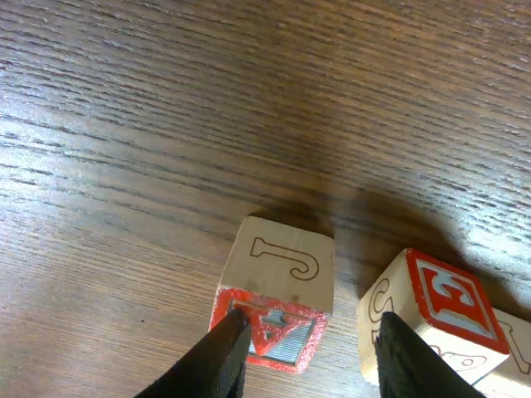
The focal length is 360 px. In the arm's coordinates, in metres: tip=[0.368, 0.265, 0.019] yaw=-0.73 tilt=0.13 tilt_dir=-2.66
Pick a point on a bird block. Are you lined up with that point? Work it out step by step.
Bird block: at (276, 283)
Spot straight below the gripper: (310, 329)
Gap right in the image ≈ -0.009 m
Gap up in the image ≈ 0.011 m
Image right, in the arm's axes = (cos(yaw), sin(yaw)) = (cos(-0.73), sin(-0.73)) = (0.745, -0.667)
Image up, in the arm's axes = (-sin(yaw), cos(yaw)) = (0.667, 0.745)
Move = gap right × image right + gap up × image up = -0.009 × (0.745, -0.667) + 0.011 × (0.667, 0.745) = (0.001, 0.014) m
New position = tip + move = (0.368, 0.265) + (0.001, 0.014) = (0.369, 0.279) m
Distance to move = √(0.001² + 0.014²) = 0.014 m
Lined up (within 0.02 m)? 0.014 < 0.02, so yes
